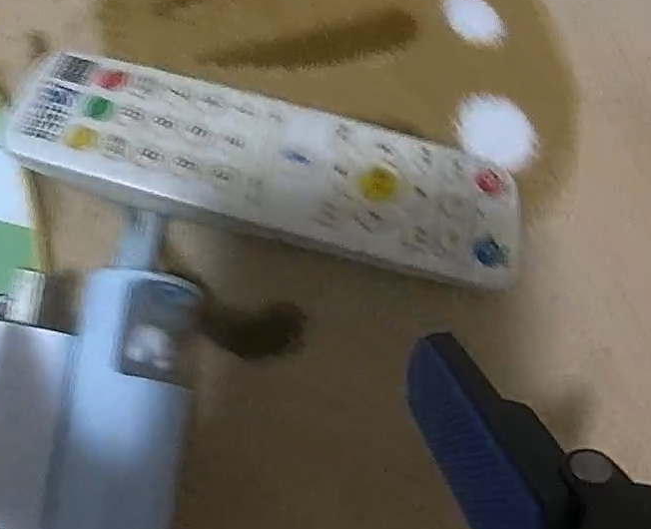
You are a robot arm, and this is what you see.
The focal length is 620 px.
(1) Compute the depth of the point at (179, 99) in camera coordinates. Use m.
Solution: Depth: 0.166 m.
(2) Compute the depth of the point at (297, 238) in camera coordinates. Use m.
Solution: Depth: 0.161 m.
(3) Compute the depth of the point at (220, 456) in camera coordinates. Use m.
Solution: Depth: 0.156 m.
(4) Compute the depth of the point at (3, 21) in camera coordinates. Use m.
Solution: Depth: 0.191 m.
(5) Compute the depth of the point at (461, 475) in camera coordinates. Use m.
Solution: Depth: 0.095 m.
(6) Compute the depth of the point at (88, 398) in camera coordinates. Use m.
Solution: Depth: 0.138 m.
